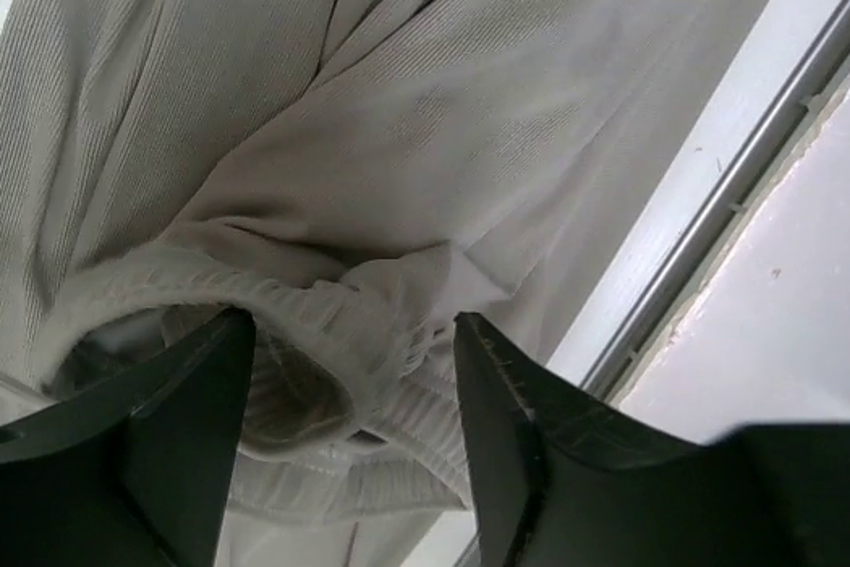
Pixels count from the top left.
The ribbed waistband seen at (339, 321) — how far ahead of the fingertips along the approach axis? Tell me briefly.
Looks like 1 inch.
